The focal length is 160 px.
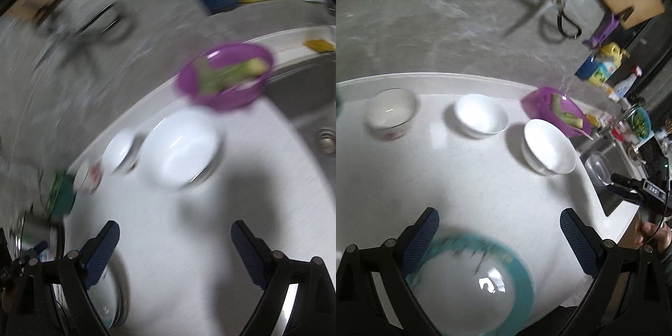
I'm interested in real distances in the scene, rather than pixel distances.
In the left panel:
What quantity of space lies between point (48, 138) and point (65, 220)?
0.354 meters

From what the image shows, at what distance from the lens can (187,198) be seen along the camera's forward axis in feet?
0.878

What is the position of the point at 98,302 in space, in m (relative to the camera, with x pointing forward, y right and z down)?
(0.269, -0.188, 0.341)

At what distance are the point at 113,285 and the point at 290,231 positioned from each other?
359mm

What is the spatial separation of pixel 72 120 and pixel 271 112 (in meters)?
0.541

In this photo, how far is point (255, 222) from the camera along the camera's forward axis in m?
0.184

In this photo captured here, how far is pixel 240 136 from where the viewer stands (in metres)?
0.260

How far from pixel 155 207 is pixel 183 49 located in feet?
1.270

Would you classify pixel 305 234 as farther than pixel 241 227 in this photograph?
Yes

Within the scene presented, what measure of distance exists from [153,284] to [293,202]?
26.4cm

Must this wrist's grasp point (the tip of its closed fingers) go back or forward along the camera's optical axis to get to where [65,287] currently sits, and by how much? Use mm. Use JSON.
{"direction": "back", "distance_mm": 84}

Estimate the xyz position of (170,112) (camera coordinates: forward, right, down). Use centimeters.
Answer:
(41.7, 0.7, -15.3)

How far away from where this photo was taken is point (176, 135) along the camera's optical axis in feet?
1.117

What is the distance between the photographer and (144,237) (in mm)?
283

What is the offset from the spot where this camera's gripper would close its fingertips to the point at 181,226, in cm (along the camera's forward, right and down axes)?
(12.4, 1.5, 5.1)

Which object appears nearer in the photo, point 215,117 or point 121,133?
point 215,117

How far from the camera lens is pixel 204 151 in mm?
292

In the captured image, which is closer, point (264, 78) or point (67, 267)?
point (67, 267)

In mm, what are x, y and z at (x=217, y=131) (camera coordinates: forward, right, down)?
(295, 96, -74)

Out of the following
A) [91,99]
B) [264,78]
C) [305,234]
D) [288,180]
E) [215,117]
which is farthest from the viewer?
[91,99]

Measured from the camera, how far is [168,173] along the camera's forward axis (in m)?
0.320

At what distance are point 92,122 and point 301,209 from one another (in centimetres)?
56.1

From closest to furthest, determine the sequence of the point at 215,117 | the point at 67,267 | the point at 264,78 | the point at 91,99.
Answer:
the point at 67,267
the point at 264,78
the point at 215,117
the point at 91,99

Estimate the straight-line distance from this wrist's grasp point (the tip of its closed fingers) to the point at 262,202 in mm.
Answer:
142

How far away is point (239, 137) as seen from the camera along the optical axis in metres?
0.258

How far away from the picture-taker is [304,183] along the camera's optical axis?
0.528ft

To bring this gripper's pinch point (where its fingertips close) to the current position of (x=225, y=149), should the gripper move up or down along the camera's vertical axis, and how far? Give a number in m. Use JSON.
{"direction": "up", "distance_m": 0.079}
